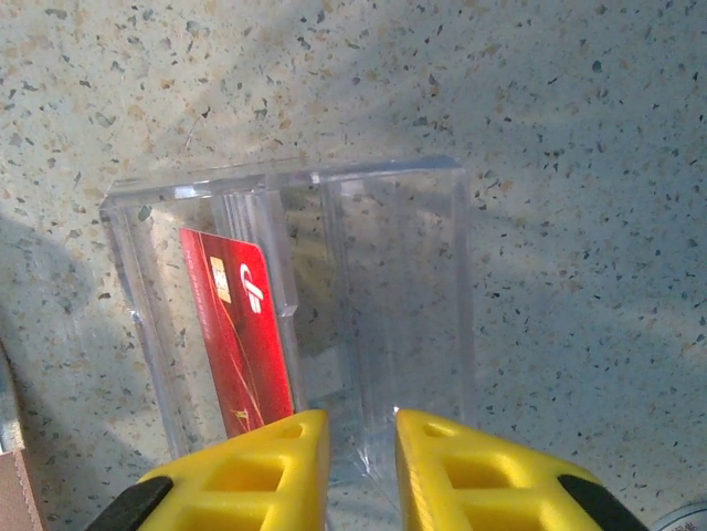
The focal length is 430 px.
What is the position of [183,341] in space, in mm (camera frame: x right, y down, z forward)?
(-55, 23, 138)

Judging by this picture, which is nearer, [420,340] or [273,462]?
[273,462]

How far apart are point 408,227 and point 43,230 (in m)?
0.109

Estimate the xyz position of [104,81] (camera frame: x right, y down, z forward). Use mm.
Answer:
(-68, -51, 117)

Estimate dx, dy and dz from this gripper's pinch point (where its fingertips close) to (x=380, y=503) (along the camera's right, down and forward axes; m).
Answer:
(0.008, 0.055, 0.072)

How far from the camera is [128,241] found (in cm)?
12.9

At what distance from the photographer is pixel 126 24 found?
0.114 metres

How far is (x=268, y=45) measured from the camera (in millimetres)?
119

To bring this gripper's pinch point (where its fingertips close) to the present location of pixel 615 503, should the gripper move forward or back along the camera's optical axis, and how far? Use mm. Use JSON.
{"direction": "back", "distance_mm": 37}

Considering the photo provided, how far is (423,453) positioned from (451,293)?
8.1cm

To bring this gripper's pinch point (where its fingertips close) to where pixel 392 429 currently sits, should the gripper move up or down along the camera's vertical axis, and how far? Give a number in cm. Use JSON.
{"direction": "down", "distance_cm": 2.3}

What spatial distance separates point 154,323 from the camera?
0.136 metres

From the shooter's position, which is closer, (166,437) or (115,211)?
(115,211)

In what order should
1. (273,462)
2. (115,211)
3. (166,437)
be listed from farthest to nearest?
1. (166,437)
2. (115,211)
3. (273,462)

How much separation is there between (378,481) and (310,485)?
107 mm

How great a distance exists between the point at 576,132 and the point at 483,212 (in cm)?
3.8

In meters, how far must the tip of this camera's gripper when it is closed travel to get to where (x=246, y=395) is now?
0.043

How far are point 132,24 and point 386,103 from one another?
7.2 centimetres

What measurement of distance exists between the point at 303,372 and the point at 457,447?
3.22 inches

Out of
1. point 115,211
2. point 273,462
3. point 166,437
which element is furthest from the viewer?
point 166,437

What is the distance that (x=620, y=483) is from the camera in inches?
6.95

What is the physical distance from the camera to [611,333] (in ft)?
0.515

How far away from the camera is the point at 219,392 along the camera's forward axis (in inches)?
5.52

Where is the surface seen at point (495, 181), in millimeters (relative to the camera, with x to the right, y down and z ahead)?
(45, -28, 137)

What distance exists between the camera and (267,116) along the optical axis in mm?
124

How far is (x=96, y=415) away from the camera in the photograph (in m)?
0.142

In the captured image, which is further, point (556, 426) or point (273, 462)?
point (556, 426)
